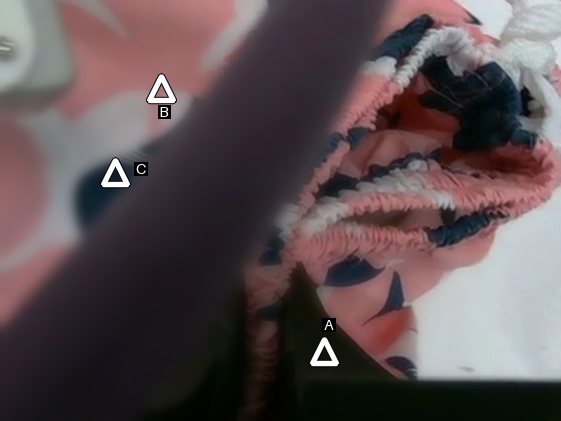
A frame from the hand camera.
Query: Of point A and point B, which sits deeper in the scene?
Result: point B
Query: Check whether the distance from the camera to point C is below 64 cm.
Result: yes
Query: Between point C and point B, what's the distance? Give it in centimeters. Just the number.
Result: 5.1
